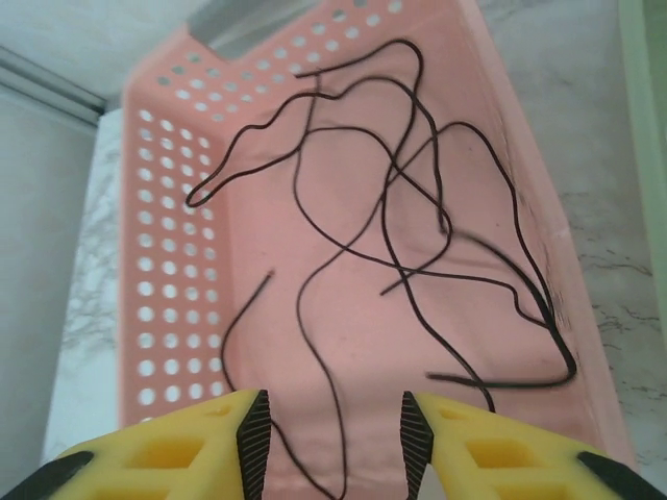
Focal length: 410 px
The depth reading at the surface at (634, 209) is 6.9 inches.
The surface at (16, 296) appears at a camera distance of 17.0 inches.
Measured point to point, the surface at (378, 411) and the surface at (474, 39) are 7.0 inches apart.
